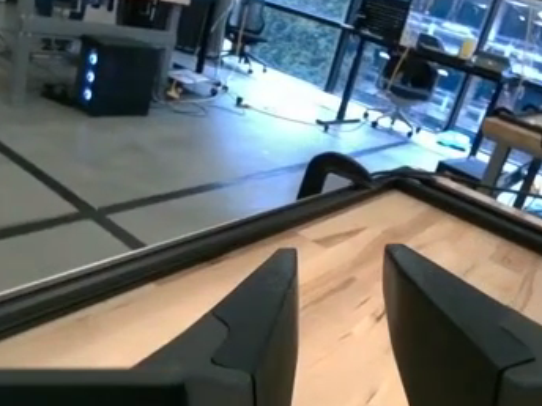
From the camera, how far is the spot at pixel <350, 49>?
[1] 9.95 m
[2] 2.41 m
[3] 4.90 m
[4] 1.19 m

3

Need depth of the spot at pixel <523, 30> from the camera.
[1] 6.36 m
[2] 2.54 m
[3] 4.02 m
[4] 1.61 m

3

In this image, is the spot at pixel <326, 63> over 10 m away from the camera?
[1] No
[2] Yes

1

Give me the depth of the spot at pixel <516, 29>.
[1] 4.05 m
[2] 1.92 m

1

